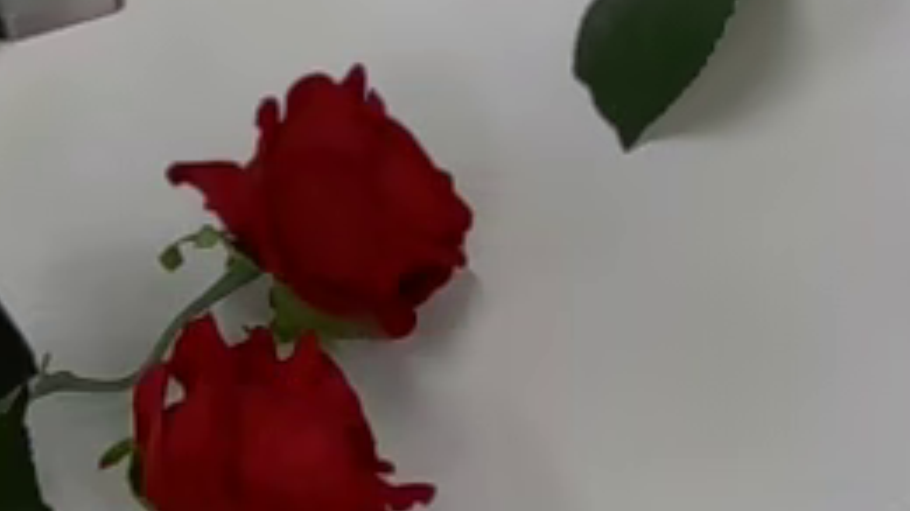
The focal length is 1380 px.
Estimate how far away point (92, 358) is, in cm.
47.3
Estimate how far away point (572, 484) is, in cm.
37.6
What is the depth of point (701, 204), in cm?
42.4
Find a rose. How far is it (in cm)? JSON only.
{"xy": [264, 470], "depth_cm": 34.0}
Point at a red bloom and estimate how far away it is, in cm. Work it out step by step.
Position in the image: (334, 197)
Endpoints: (259, 117), (437, 290)
Size in pixels = √((437 - 259)² + (290 - 117)²) = 248 px
True size ≈ 7.7 cm
Distance from the camera = focal length · true size / size in pixels = 1380 · 7.7 / 248 = 42.8 cm
